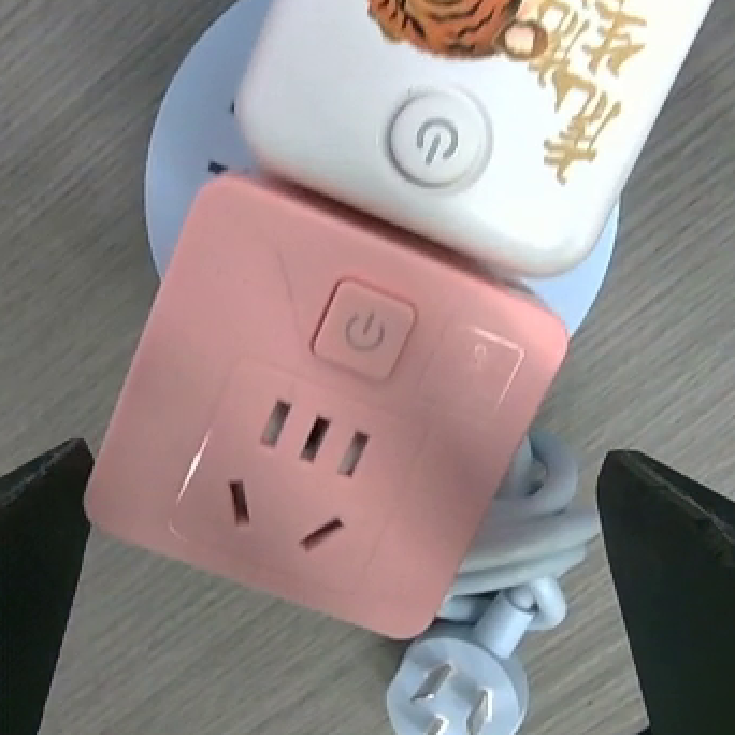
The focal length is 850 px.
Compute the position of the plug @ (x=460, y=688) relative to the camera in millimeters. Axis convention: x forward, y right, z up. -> (221, 23, -86)
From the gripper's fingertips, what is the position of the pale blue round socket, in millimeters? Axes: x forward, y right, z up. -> (24, -33, 63)
